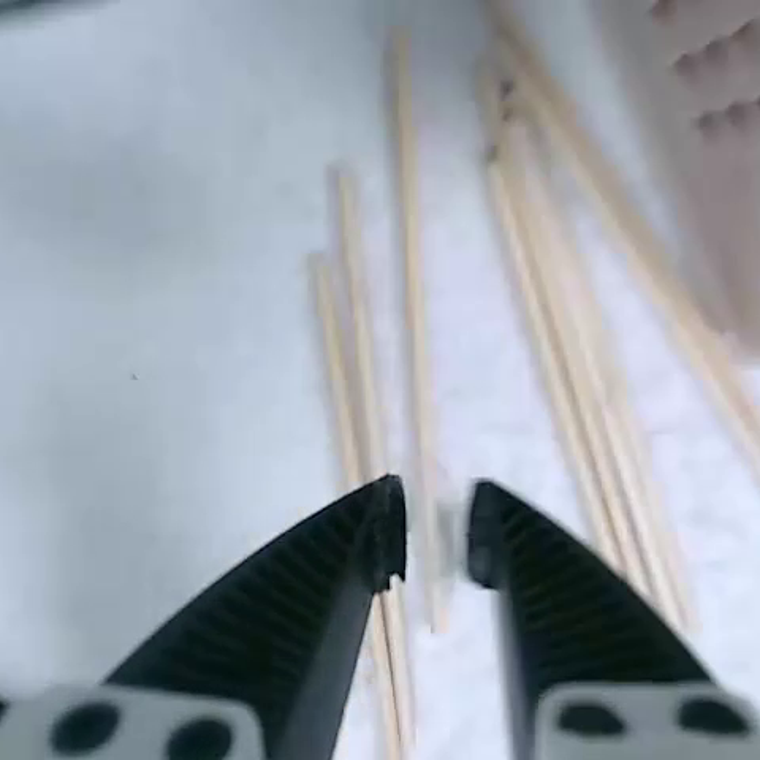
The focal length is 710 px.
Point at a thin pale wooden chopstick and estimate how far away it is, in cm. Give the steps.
Position in the image: (426, 513)
Endpoints: (395, 32), (435, 631)
Apparent span = √((435 - 395)² + (631 - 32)²) = 600 px
Actual span ≈ 20.5 cm
Distance = focal length × actual span / apparent span = 710 × 20.5 / 600 = 24.3 cm
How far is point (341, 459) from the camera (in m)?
0.252
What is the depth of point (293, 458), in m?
0.253
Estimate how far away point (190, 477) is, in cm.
25.2
